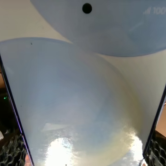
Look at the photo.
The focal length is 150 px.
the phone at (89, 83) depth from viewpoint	6.5 cm.
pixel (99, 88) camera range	6.7 cm.
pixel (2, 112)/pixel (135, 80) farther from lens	Pixel (2, 112).
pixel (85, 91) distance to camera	6.8 cm.
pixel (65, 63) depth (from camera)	6.1 cm.
